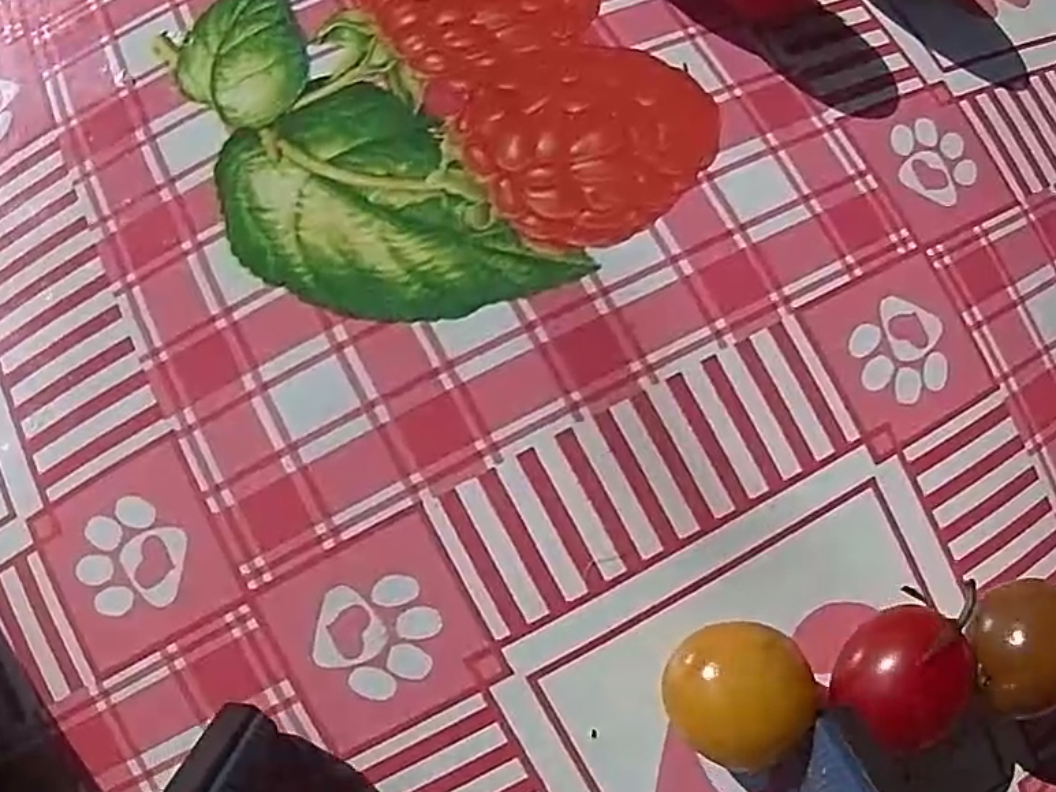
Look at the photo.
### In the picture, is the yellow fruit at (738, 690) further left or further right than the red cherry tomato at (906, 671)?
Left.

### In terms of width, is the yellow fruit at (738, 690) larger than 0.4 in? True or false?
True.

